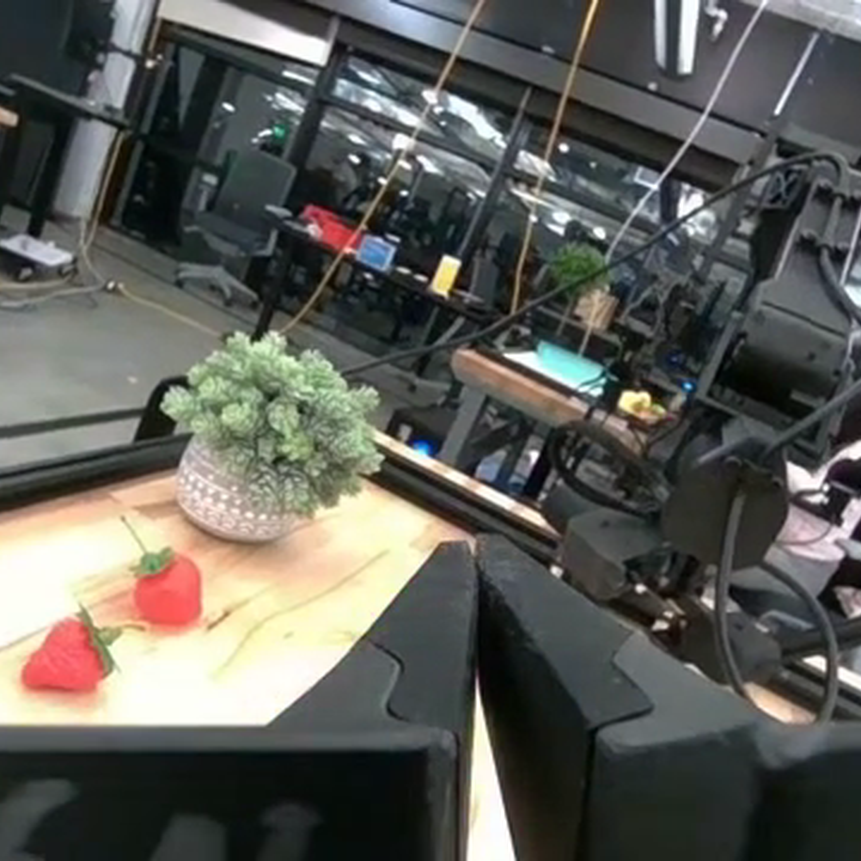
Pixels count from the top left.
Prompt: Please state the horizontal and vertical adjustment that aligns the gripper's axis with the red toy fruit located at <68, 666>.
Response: In the gripper's frame, pointing the fingers straight at the red toy fruit located at <68, 666> calls for a shift of 15.8 centimetres to the left and 15.7 centimetres down.

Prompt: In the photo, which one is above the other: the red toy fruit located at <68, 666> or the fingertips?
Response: In the photo, the fingertips are above the red toy fruit located at <68, 666>.

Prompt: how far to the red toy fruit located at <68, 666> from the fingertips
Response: The fingertips are 29.3 centimetres from the red toy fruit located at <68, 666>.

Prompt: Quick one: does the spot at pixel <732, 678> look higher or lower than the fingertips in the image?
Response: In the image, the spot at pixel <732, 678> appears lower than the fingertips.

